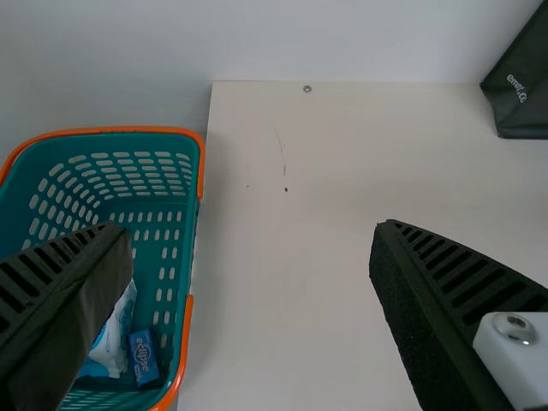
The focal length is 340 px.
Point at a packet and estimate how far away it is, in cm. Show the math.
Location: (144, 356)
Edge pixels: (136, 331), (147, 383)
Span in the image = √((147 − 136)² + (383 − 331)²) = 53 px
True span ≈ 7.7 cm
Depth = focal length × true span ÷ span in the image = 340 × 7.7 ÷ 53 = 49.4 cm
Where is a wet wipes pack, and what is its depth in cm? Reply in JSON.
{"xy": [116, 338], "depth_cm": 49.3}
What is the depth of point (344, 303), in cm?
42.6
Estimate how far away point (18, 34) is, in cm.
52.2
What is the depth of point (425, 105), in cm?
58.0
